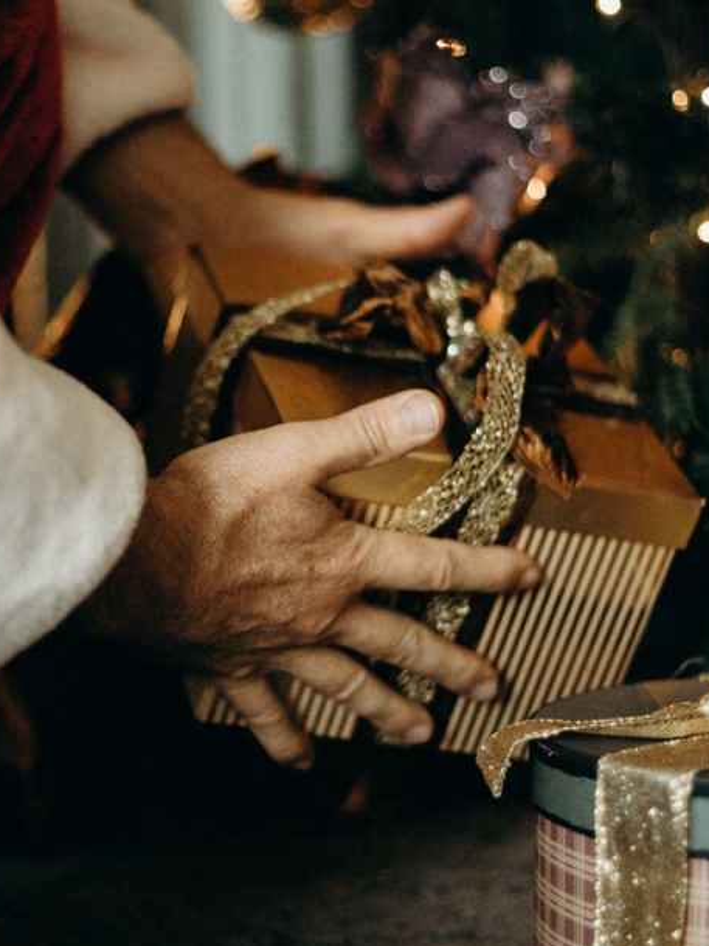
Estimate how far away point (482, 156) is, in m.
1.079
